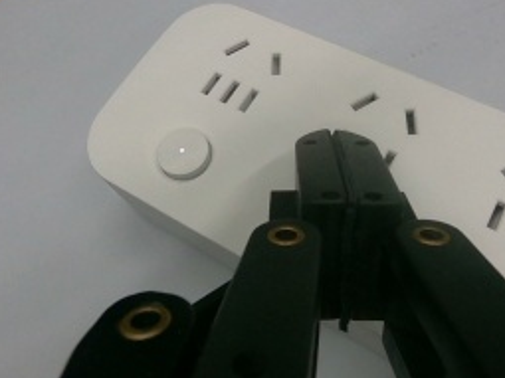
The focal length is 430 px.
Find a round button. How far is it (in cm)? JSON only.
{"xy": [185, 153], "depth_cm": 11.9}
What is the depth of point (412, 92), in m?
0.123
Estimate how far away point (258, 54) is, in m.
0.132
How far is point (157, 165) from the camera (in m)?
0.121
